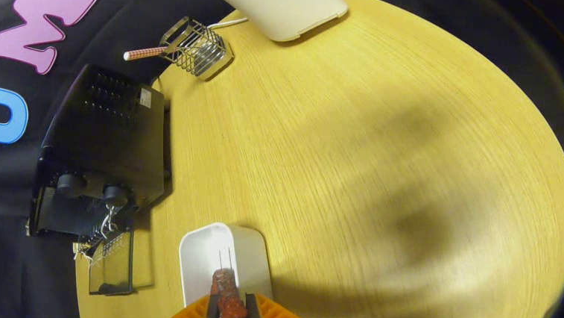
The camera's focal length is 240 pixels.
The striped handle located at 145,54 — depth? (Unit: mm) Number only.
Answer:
281
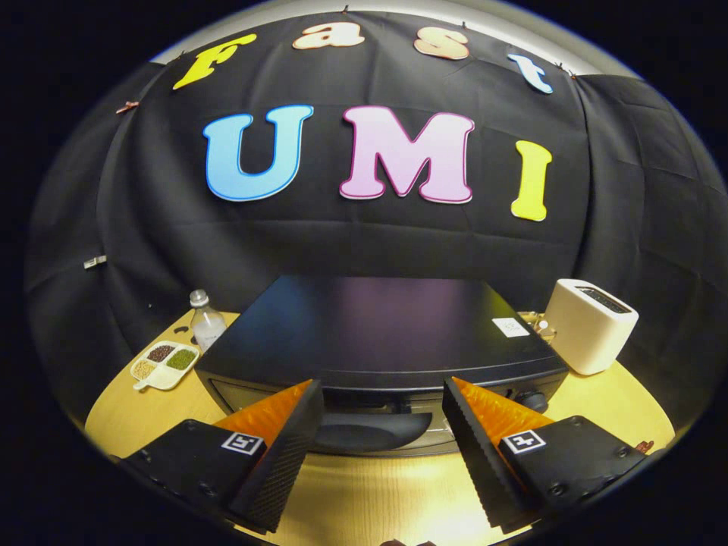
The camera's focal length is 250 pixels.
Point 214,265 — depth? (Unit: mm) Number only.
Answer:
614
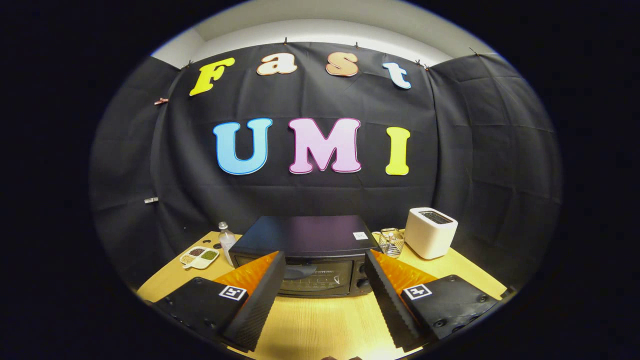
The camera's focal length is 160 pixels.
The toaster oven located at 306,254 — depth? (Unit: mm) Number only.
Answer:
284
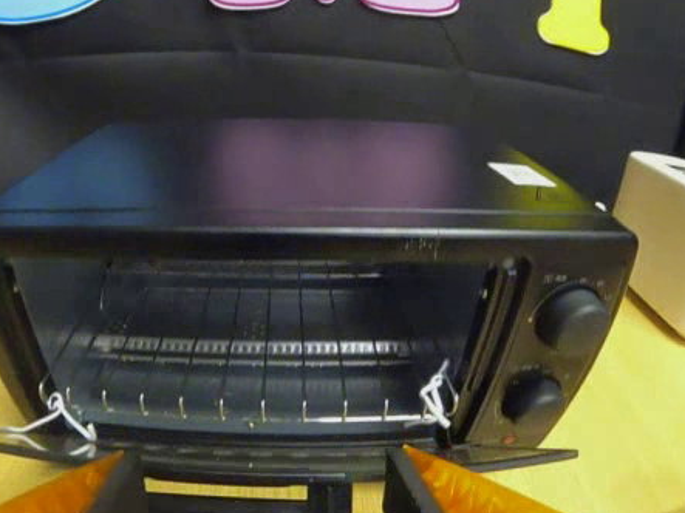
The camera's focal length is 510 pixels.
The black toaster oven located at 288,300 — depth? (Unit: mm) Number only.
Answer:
372
